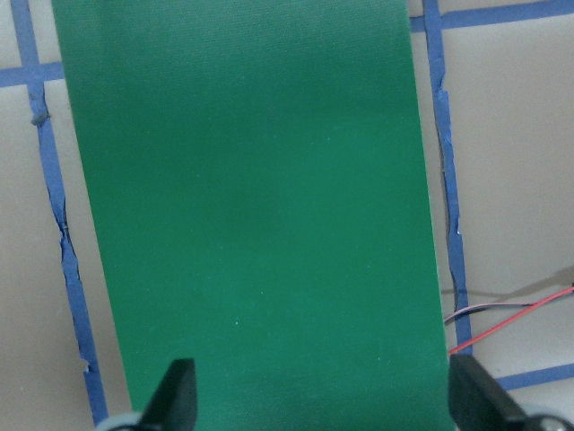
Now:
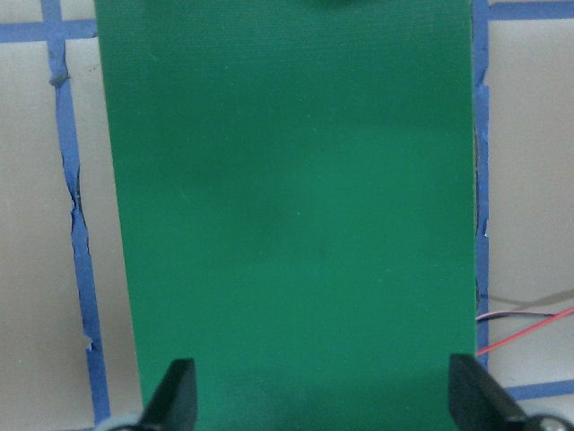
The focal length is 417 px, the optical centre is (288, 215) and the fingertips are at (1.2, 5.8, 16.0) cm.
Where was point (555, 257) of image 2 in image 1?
[528, 248]
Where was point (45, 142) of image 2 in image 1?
[31, 178]
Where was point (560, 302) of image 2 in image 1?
[535, 291]
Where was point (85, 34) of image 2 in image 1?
[61, 75]
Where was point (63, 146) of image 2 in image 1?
[48, 181]
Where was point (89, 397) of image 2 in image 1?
[90, 419]
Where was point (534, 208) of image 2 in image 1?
[503, 204]
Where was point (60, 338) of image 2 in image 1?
[57, 363]
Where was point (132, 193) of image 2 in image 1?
[106, 208]
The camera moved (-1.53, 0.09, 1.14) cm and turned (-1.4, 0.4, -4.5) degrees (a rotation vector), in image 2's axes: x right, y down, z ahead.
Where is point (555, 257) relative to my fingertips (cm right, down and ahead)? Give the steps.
Match in image 1: (528, 248)
Lens distortion: small
With the camera's turn undone = (528, 248) rotated by (1.4, -0.4, 4.5) degrees = (521, 256)
Parallax in x = 521 - 555 = -34 px
Pixels from centre = 521 - 288 = 233 px
Depth = (focal length * move right - pixels from centre * move ahead) / parallax = (417 * (-1.53) - 233 * 1.14) / (-34) = (-638.01 - 265.62) / (-34) = -903.63 / (-34) = 26.6 cm
Right of the camera = (x - centre x) * depth / focal length = (555 - 288) * 26.6 / 417 = 17.0 cm
Down from the camera = (y - centre y) * depth / focal length = (257 - 215) * 26.6 / 417 = 2.7 cm
From the fingertips = (right, down, depth) - fingertips = (17.0, 2.7, 26.6) - (1.2, 5.8, 16.0) = (15.8, -3.1, 10.6) cm
Would the fingertips close on that exact spot? no
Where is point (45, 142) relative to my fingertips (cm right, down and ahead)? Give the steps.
Match in image 1: (31, 178)
Lens distortion: small
With the camera's turn undone = (31, 178) rotated by (1.4, -0.4, 4.5) degrees = (30, 147)
Parallax in x = 30 - 45 = -15 px
Pixels from centre = 30 - 288 = -258 px
Depth = (focal length * move right - pixels from centre * move ahead) / parallax = (417 * (-1.53) - (-258) * 1.14) / (-15) = (-638.01 - (-294.12)) / (-15) = -343.89 / (-15) = 22.9 cm
Right of the camera = (x - centre x) * depth / focal length = (45 - 288) * 22.9 / 417 = -13.3 cm
Down from the camera = (y - centre y) * depth / focal length = (142 - 215) * 22.9 / 417 = -4.0 cm
From the fingertips = (right, down, depth) - fingertips = (-13.3, -4.0, 22.9) - (1.2, 5.8, 16.0) = (-14.5, -9.8, 6.9) cm
Would the fingertips close on that exact spot? no
